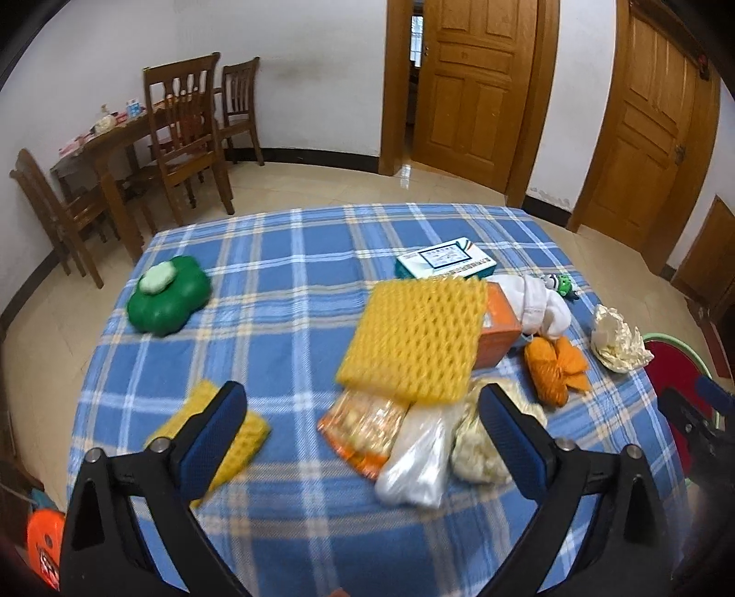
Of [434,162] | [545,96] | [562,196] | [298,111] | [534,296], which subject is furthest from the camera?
[434,162]

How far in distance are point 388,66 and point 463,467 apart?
73.63 inches

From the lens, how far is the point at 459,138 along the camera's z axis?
1681 millimetres

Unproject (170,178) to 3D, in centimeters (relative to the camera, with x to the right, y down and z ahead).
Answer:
(-86.3, -55.9, 95.0)

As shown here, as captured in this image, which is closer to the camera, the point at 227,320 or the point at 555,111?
the point at 227,320

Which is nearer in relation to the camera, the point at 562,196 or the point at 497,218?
the point at 497,218

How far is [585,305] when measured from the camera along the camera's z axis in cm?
24.3

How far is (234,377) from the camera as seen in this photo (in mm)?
187

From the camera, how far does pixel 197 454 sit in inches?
2.53

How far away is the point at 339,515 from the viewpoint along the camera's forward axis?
5.05 inches

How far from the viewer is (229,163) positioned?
2.099 meters

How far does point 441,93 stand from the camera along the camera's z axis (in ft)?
5.013

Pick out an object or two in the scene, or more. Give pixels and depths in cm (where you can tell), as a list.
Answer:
- large yellow foam net (415, 341)
- orange box (498, 322): 16.3 cm
- clear plastic bag (420, 464)
- small yellow foam net (239, 441)
- dining table (115, 140)
- snack wrapper (368, 427): 15.2 cm

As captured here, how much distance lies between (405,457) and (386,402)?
0.125 feet

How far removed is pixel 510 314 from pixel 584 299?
0.174 metres

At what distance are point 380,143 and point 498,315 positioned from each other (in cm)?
183.4

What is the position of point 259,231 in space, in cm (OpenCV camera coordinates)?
(-12.6, -8.7, 31.6)

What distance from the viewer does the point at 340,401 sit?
16.4 centimetres
